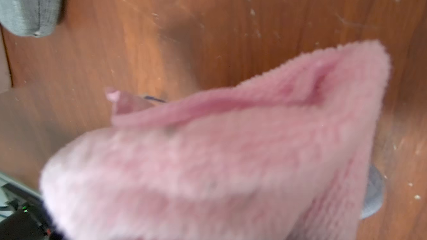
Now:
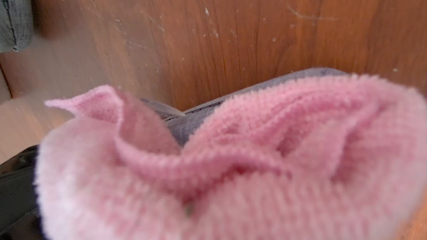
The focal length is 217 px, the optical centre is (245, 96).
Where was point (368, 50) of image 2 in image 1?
[407, 58]
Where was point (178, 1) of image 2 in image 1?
[224, 1]
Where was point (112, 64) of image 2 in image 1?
[140, 57]
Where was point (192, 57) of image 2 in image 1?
[229, 54]
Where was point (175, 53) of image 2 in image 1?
[212, 50]
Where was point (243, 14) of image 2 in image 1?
[289, 17]
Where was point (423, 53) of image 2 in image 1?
out of view
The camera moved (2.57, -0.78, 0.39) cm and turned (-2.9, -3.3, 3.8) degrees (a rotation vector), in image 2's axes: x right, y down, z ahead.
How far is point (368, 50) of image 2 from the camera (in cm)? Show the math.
Same point in image 1: (407, 58)
Lens distortion: small
Without the rotation = (407, 58) rotated by (2.9, 3.3, -3.8) degrees = (426, 33)
Parallax in x = 426 - 368 = 58 px
Pixels from centre = 426 - 245 = 181 px
Depth = (focal length * move right - pixels from centre * move ahead) / parallax = (217 * 2.57 - 181 * 0.39) / 58 = (557.69 - 70.59) / 58 = 487.1 / 58 = 8.4 cm
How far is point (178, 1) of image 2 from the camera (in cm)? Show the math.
Same point in image 1: (224, 1)
Lens distortion: small, but non-square pixels can throw off triangulation
Depth by eye: about 10.9 cm
